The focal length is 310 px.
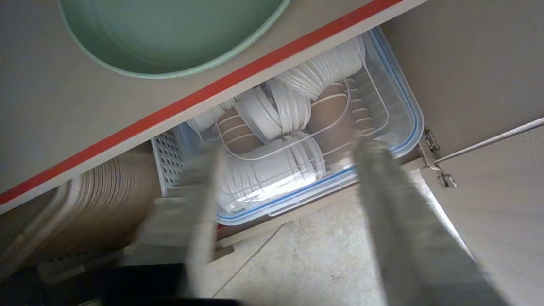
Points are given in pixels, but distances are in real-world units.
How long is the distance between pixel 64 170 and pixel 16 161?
5.2 cm

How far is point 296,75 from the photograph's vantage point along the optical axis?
43.5 cm

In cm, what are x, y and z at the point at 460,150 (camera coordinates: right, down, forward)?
(23.9, -0.3, 39.8)

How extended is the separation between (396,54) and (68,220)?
0.482 metres

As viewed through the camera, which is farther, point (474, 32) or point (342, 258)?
point (342, 258)

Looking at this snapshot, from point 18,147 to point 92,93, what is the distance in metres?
0.087

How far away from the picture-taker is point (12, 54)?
0.919ft

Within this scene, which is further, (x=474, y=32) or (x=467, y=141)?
(x=467, y=141)

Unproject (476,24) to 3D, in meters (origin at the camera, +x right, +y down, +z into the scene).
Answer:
(0.165, -0.104, 0.256)

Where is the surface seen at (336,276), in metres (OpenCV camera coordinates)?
(0.139, 0.266, 0.665)

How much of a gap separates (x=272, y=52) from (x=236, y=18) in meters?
0.035

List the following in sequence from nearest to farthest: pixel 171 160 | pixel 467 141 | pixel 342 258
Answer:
1. pixel 467 141
2. pixel 171 160
3. pixel 342 258

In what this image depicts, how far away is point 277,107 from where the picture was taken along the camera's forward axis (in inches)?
16.99

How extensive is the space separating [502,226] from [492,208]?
0.027 meters

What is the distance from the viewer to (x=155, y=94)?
0.239 m

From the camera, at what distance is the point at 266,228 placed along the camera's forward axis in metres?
0.626

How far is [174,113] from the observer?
0.769 ft

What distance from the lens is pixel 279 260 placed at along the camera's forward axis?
2.293ft

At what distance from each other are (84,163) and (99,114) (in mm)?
42

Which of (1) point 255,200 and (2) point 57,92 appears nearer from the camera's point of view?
(2) point 57,92

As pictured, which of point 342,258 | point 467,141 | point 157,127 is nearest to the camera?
point 157,127

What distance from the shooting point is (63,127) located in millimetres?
257

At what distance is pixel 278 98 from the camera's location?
430 mm
